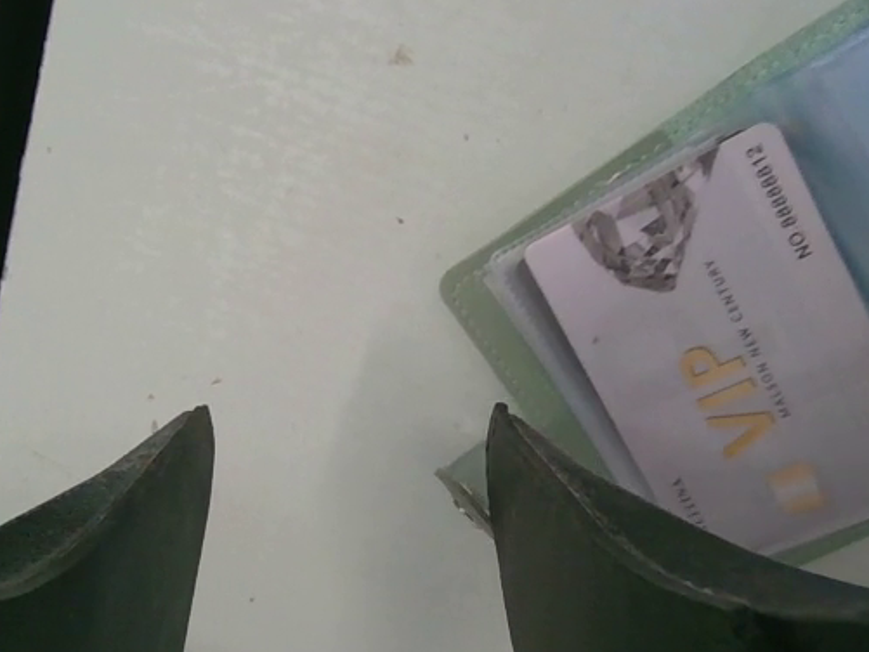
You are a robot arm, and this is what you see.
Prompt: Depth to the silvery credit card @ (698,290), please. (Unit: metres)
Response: about 0.165 metres

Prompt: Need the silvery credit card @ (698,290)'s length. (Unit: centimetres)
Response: about 9.2 centimetres

